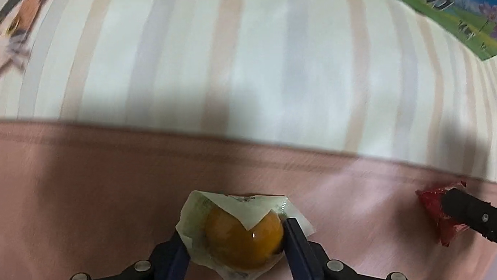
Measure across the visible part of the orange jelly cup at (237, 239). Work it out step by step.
Real size: about 3.6 cm
Edges: (204, 237), (281, 243)
Size in pixels = sqrt((281 - 204)^2 + (243 - 237)^2) = 77 px
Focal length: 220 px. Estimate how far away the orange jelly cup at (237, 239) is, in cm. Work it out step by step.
Depth = focal length * real size / size in pixels = 220 * 3.6 / 77 = 10.3 cm
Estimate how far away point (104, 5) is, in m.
0.103
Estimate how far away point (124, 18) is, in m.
0.105
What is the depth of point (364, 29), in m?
0.117
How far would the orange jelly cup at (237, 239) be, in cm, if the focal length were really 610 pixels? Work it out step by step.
Depth = focal length * real size / size in pixels = 610 * 3.6 / 77 = 28.5 cm
